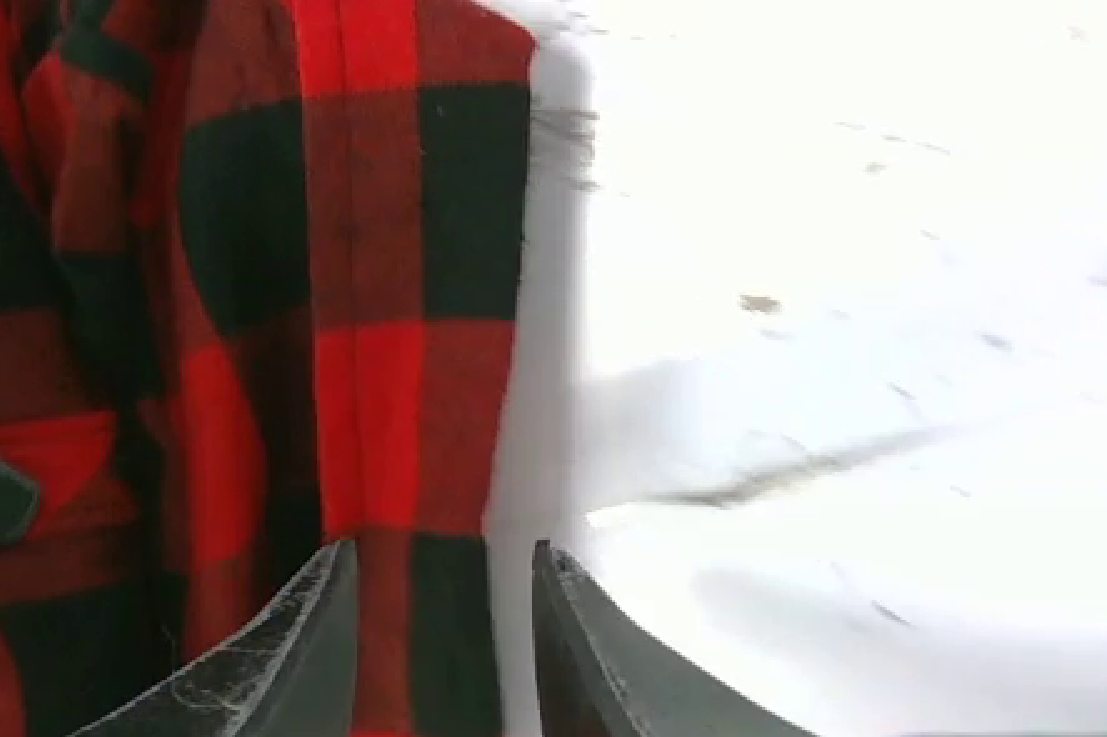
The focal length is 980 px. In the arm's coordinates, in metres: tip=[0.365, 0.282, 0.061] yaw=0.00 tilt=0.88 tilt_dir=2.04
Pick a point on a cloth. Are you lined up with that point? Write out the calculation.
Cloth: at (146, 188)
Where the gripper would land if lowered vertically: (565, 522)
Error right in the image ≈ -0.084 m
Error up in the image ≈ 0.068 m
Image right, in the arm's axes = (cos(yaw), sin(yaw)) = (cos(0.00), sin(0.00)) = (1.000, 0.000)
Image up, in the arm's axes = (-sin(yaw), cos(yaw)) = (0.000, 1.000)
Move = error right × image right + error up × image up = -0.084 × (1.000, 0.000) + 0.068 × (0.000, 1.000) = (-0.084, 0.068) m
New position = tip + move = (0.365, 0.282) + (-0.084, 0.068) = (0.281, 0.350) m
Distance to move = √((-0.084)² + 0.068²) = 0.108 m
Lined up (within 0.02 m)? 0.108 ≥ 0.02, so no
